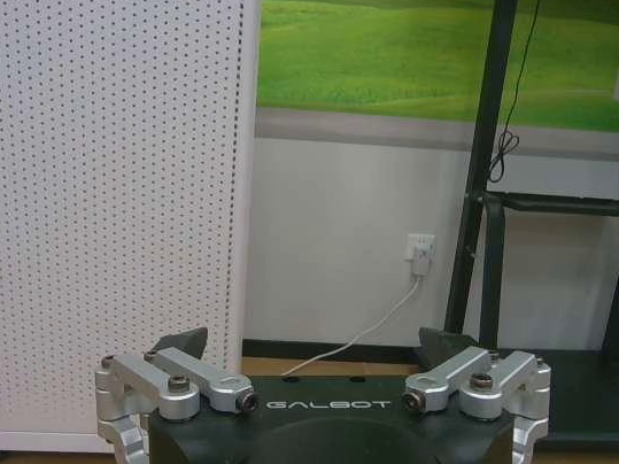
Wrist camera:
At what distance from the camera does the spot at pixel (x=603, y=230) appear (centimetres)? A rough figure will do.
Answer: It's 144 centimetres away.
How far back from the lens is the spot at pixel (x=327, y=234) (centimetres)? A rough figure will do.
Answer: It's 137 centimetres away.
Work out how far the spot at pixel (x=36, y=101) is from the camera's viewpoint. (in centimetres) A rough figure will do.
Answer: Approximately 73 centimetres.
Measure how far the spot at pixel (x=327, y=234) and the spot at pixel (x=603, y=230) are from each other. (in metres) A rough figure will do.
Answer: It comes to 0.87 metres.
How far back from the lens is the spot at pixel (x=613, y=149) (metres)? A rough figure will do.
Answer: About 1.38 metres from the camera.
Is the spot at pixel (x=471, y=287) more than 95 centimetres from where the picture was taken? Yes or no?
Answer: yes
